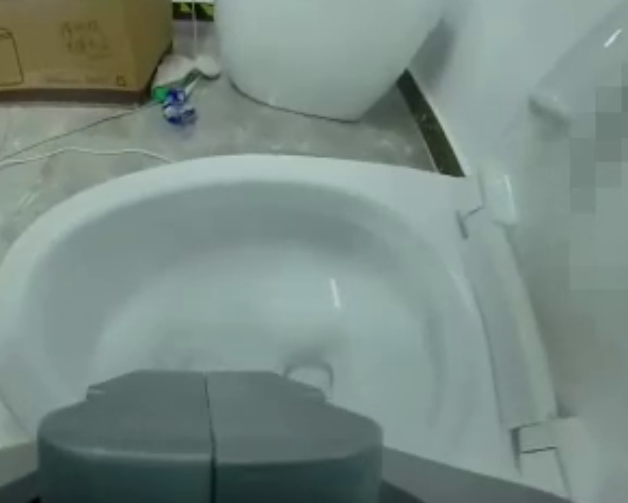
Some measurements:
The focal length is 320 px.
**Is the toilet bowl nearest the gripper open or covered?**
Open

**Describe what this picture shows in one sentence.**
A grey gripper is held over a white toilet bowl, with another white fixture, a brown box and some cables on the grey floor behind it.

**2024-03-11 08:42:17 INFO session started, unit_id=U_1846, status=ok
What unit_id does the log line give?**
U_1846

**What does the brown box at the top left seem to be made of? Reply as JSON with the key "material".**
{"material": "cardboard"}

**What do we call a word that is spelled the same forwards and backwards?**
It is called a palindrome.

**is pixel (268, 216) more distant from the lens than pixel (7, 270)
Yes or no?**
Yes.

